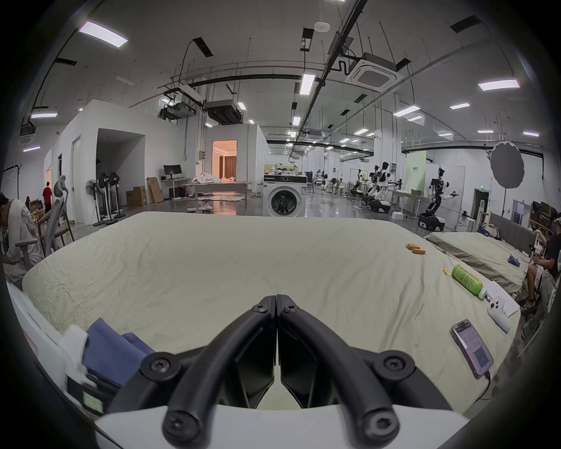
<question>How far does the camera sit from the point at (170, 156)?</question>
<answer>That's 5.13 m.</answer>
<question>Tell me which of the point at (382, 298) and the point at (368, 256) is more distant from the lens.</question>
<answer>The point at (368, 256) is the farther one.</answer>
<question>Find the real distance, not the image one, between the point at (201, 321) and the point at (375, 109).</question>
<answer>Roughly 8.51 m.</answer>
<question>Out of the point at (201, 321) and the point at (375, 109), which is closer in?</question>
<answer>The point at (201, 321), it seems.</answer>
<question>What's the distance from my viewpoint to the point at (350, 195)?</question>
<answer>I'd estimate 7.63 m.</answer>
